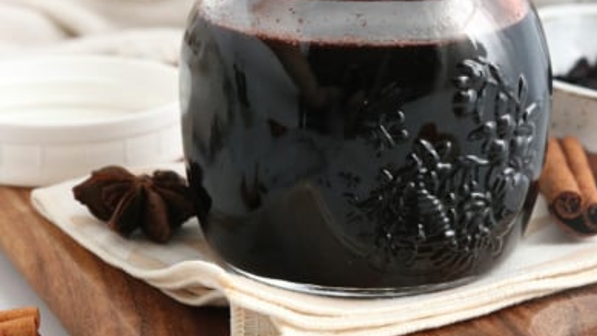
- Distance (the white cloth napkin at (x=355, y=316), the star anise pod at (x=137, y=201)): 7.5 cm.
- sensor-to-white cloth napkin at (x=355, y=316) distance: 47.5 cm.
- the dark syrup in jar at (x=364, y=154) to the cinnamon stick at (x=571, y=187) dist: 8.6 cm.
